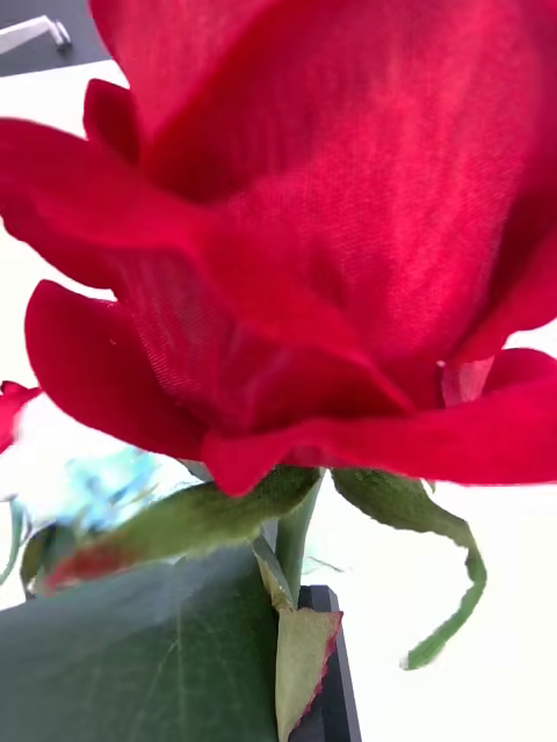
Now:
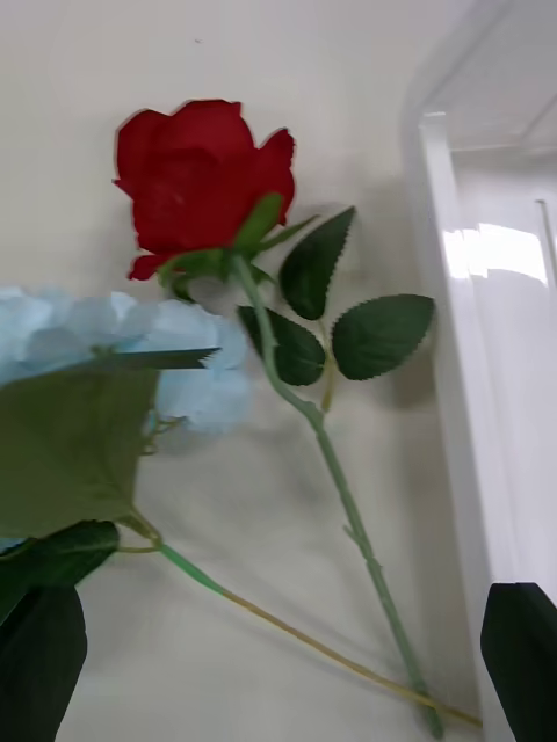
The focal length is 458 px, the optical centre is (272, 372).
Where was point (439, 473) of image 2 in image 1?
out of view
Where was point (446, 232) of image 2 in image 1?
out of view
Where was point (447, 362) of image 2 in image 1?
out of view
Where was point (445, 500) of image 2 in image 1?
out of view
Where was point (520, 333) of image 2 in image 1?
out of view
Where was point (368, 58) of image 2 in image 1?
out of view
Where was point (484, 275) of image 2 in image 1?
out of view
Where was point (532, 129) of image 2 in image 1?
out of view
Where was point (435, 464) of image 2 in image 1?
out of view
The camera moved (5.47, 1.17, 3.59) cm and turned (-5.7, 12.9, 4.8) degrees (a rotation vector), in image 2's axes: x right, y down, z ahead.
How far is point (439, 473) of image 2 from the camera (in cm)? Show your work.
Match in image 1: out of view, so can't triangulate
Estimated depth ≈ 22.9 cm
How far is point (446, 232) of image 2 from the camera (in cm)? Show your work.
Match in image 1: out of view, so can't triangulate
Estimated depth ≈ 20.2 cm
